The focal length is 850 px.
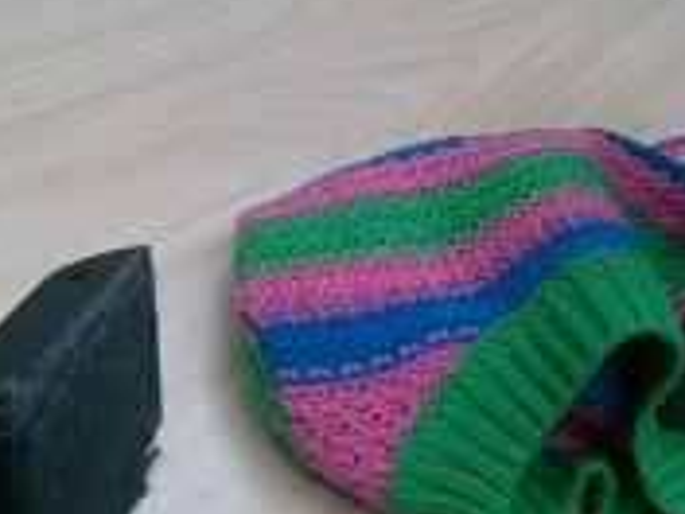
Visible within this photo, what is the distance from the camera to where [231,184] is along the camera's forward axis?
0.240m

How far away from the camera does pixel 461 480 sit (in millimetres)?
162

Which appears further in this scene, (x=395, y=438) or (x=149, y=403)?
(x=395, y=438)

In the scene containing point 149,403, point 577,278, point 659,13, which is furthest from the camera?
point 659,13

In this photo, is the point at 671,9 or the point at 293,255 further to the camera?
the point at 671,9

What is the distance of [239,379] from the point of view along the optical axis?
7.61 inches

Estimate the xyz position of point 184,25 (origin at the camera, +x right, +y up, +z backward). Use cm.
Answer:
(-5.5, 8.0, -29.5)

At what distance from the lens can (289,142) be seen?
26.2 centimetres

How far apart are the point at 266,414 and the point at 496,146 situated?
0.279 ft

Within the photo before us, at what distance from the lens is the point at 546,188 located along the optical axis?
189 millimetres

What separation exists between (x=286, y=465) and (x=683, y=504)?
0.084 m

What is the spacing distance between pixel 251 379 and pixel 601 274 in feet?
0.266

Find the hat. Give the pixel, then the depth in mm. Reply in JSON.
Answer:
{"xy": [461, 270], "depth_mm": 188}

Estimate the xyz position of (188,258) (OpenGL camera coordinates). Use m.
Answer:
(-0.039, 0.000, -0.217)

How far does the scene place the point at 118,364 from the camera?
8.9 cm

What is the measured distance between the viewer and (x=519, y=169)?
0.196m

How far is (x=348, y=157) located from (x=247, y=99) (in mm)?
39

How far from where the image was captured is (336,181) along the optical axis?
21.2 cm
